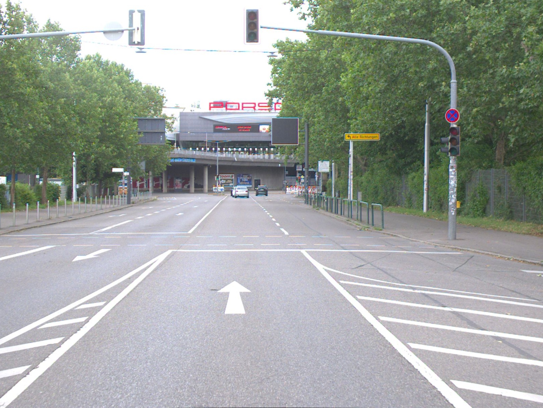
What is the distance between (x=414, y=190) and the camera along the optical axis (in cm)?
6748

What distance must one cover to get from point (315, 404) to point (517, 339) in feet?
14.4

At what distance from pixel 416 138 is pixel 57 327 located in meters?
53.1

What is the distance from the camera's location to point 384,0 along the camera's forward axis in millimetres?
38705

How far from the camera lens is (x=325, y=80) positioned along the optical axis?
72.2 m

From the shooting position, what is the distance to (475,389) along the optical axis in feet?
29.2

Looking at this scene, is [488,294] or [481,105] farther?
[481,105]

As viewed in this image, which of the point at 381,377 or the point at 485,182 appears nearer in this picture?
the point at 381,377

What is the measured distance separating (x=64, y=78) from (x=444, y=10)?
1303 inches

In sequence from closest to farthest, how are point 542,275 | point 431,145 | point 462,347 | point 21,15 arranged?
point 462,347
point 542,275
point 21,15
point 431,145

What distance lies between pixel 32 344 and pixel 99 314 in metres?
2.72

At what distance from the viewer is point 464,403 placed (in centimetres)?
837

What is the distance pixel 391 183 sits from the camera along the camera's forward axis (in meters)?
79.8

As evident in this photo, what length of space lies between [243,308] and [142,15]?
20.2m

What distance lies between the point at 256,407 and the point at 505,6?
3612 cm

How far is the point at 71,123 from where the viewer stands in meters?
67.4

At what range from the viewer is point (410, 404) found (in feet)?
27.4

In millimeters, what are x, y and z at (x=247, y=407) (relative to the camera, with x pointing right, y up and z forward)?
(-171, -1419, 8198)

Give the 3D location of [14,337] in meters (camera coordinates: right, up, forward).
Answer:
(-2.66, -1.37, 12.01)

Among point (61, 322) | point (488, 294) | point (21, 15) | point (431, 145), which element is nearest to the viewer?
point (61, 322)

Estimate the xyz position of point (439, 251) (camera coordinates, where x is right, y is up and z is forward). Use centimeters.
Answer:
(416, -117, 2884)

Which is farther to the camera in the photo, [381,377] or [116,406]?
[381,377]

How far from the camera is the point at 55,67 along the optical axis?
66747 mm
